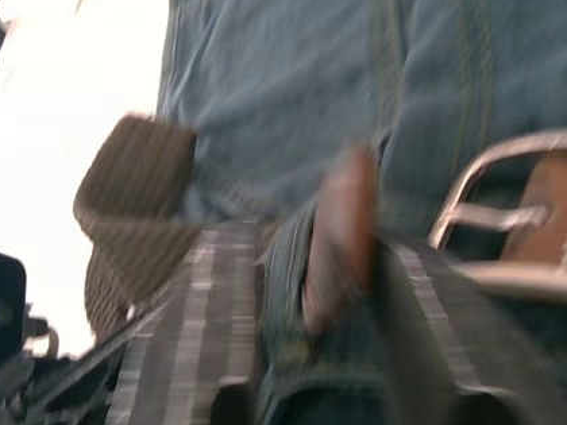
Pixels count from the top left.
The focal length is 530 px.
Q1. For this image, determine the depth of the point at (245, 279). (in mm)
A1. Maybe 75 millimetres.

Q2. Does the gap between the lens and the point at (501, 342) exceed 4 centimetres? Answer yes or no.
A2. Yes

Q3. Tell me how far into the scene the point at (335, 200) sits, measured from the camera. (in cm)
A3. 9.0 centimetres from the camera.

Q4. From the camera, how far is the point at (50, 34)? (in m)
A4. About 0.572 metres.

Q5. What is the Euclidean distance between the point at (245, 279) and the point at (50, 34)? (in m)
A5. 0.595 metres

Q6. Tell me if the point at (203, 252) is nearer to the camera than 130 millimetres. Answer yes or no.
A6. Yes

